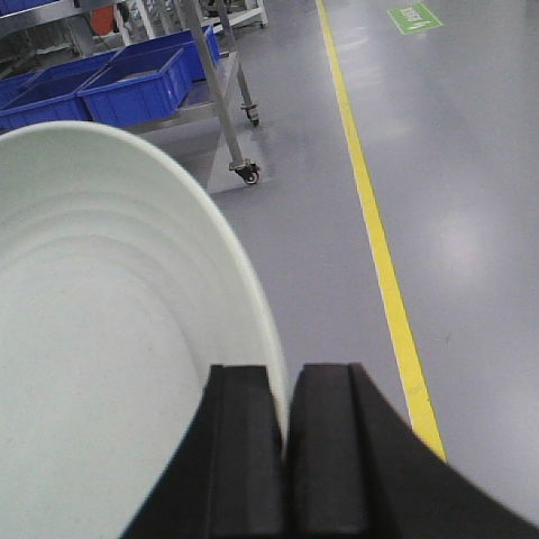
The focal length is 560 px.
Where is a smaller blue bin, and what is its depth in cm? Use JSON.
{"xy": [142, 89], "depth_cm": 226.1}
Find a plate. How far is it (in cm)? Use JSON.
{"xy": [91, 281], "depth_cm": 22.3}
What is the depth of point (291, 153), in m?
2.681
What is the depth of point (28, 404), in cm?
19.4
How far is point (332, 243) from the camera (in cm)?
196.1
